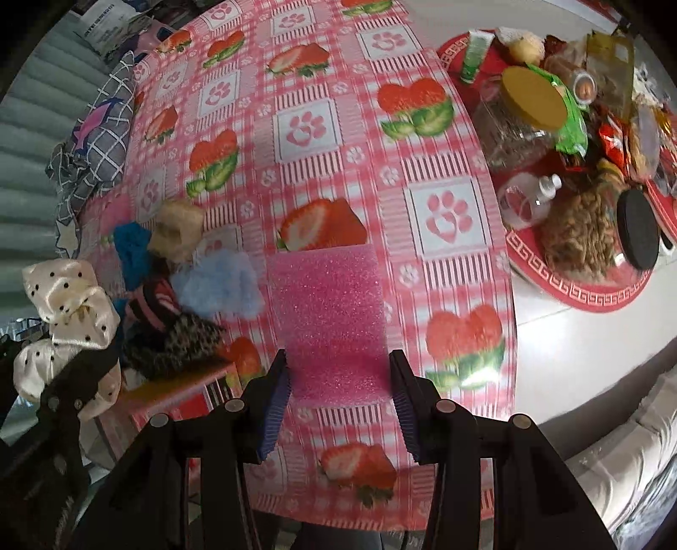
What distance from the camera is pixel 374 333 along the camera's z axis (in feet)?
0.349

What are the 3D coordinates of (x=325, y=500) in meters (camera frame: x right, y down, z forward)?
(-0.017, 0.236, 0.221)

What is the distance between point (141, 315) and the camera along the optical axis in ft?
0.705

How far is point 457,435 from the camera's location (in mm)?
60

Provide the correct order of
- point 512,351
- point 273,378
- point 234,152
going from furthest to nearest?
point 234,152 → point 512,351 → point 273,378

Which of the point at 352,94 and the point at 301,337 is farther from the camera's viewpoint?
the point at 352,94

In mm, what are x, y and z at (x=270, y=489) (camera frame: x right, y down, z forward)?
(-89, 252, 248)

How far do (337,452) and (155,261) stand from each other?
301 mm

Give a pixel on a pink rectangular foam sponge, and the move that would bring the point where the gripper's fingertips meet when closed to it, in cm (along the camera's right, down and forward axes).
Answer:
(330, 313), offset (-0.5, -2.6, -2.4)

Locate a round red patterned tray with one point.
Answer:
(593, 296)

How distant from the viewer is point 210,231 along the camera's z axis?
0.866ft

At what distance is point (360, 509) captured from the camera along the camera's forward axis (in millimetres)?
202

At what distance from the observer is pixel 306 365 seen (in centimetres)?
10.6

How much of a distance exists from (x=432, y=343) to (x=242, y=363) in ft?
0.641

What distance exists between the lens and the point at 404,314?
23.1cm

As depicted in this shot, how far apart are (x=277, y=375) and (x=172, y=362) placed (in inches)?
7.32

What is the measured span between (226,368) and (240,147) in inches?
9.68

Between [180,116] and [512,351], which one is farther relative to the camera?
[180,116]

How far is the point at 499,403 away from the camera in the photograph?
0.213 m
